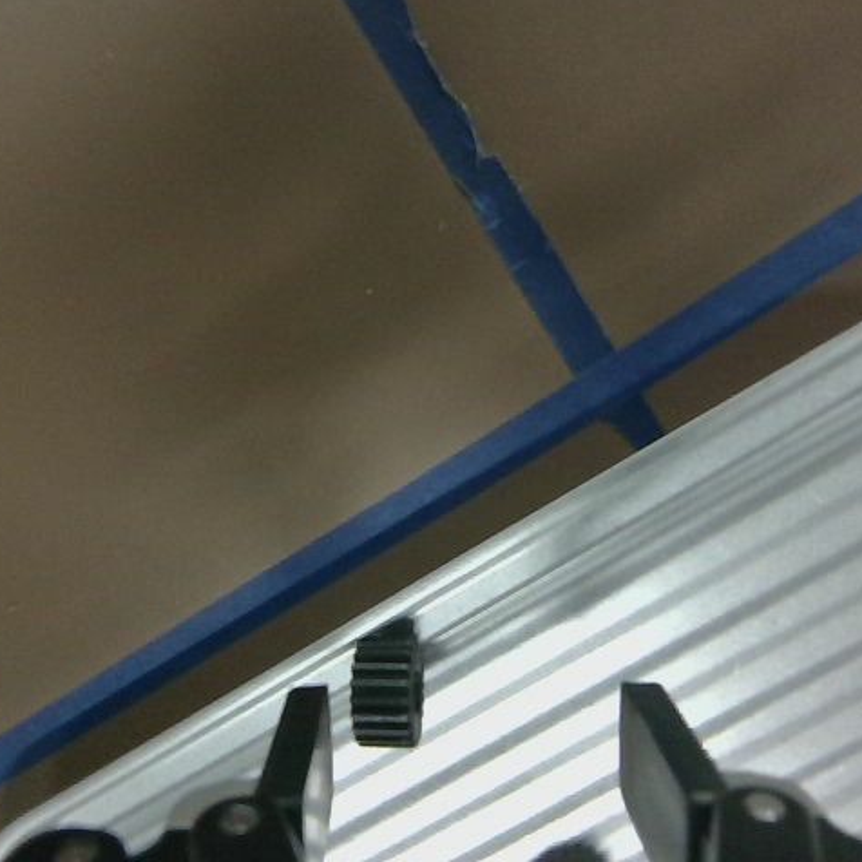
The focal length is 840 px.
How far does the camera sit from the gear @ (x=390, y=663)?
=> 16.8 centimeters.
The gear @ (x=390, y=663), length end to end?
=> 2.4 centimeters.
